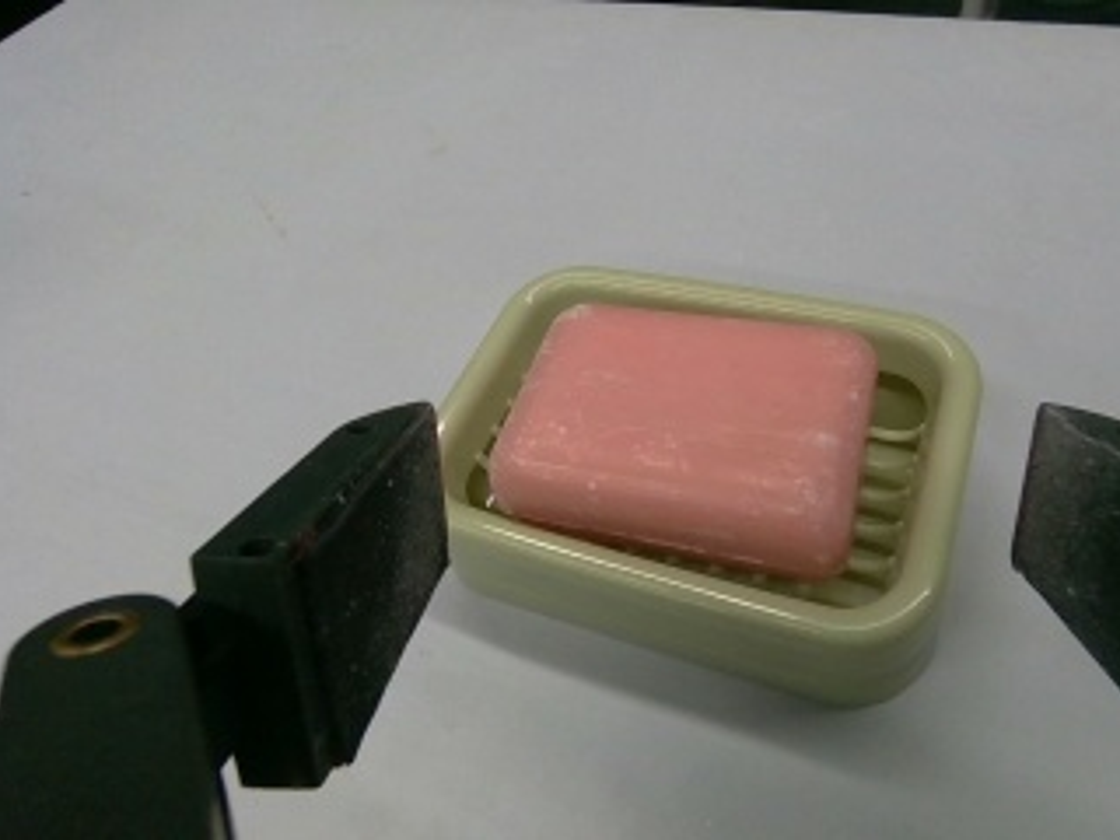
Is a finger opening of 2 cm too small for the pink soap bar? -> Yes.
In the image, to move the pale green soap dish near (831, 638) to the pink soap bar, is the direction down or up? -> Up.
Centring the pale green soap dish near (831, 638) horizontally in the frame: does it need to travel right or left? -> Left.
